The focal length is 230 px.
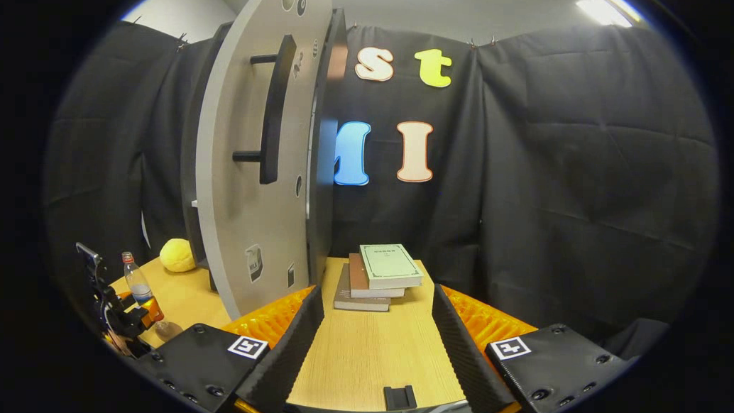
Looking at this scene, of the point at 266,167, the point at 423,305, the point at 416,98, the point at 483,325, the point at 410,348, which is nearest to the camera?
the point at 483,325

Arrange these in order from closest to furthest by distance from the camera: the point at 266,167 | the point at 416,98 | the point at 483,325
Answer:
1. the point at 483,325
2. the point at 266,167
3. the point at 416,98

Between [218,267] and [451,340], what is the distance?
0.558 feet

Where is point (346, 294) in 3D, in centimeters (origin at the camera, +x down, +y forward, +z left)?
(29.8, 62.9, 6.3)

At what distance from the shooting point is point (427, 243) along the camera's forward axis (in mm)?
1027

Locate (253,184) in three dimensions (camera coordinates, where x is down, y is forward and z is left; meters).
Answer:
(-0.023, 0.201, 0.111)

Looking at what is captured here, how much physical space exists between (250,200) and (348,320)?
0.499 meters

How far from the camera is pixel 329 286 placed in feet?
2.275

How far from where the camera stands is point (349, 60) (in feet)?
2.600

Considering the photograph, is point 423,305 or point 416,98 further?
point 416,98

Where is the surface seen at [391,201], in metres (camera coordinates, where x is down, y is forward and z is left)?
(-0.025, 0.954, -0.104)

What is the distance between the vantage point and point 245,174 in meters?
0.177

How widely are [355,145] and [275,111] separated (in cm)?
74.7

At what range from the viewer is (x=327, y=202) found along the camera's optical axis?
667mm

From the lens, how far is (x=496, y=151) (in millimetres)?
784

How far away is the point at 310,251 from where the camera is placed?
0.502 meters

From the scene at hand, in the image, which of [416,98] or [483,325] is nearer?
[483,325]

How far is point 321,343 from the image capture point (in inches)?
17.29

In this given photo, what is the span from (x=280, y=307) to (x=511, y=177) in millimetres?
872

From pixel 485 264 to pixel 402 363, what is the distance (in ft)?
2.013

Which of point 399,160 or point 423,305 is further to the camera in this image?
point 399,160

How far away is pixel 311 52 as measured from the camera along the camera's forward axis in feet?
0.995

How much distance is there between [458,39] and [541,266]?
4.196ft
